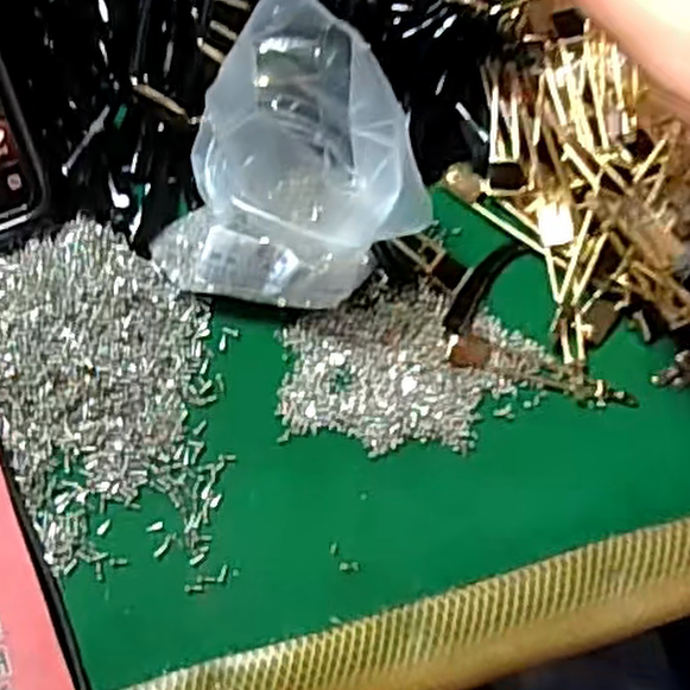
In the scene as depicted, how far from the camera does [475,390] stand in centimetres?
30.5

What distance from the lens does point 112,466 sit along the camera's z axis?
0.277m

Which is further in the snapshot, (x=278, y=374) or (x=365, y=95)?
(x=278, y=374)

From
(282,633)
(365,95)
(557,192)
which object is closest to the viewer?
(365,95)

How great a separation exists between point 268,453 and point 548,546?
0.311 ft

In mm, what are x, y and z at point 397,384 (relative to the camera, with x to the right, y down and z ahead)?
(16, 12, 299)

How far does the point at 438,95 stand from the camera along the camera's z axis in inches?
12.23

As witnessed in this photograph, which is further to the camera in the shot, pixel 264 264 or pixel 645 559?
pixel 645 559

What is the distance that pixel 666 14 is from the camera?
0.644ft

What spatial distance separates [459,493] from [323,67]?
144 mm

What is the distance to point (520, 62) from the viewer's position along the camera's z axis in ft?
0.990

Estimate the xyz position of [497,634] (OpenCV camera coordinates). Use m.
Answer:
(0.045, 0.090, 0.297)

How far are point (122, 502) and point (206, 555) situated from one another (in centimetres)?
3.1

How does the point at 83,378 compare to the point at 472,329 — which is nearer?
the point at 83,378

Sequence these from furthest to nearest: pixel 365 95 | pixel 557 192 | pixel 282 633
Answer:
1. pixel 557 192
2. pixel 282 633
3. pixel 365 95

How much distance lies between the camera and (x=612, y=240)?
1.018 ft

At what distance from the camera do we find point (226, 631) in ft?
0.918

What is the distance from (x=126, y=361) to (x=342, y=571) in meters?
0.096

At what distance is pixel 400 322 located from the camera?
303mm

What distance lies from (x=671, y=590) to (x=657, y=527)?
2.0cm

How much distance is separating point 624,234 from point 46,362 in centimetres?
19.6

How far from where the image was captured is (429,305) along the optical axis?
1.005 feet

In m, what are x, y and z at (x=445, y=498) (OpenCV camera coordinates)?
(0.031, 0.049, 0.299)
